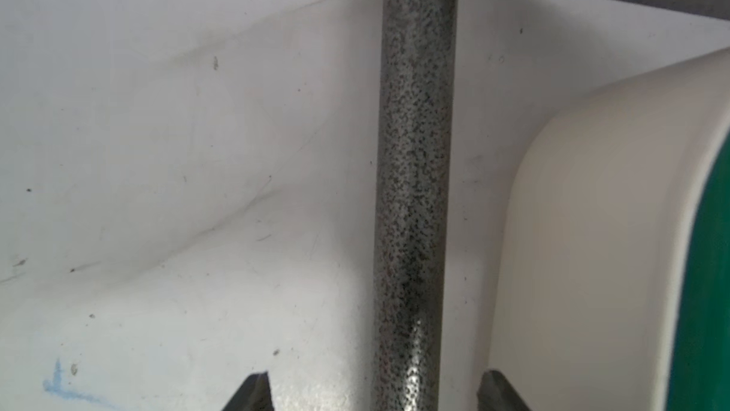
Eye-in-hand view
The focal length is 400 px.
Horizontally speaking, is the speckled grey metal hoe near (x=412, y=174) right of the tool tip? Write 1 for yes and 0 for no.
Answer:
1
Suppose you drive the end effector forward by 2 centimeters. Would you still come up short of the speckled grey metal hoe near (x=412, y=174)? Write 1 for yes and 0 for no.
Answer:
1
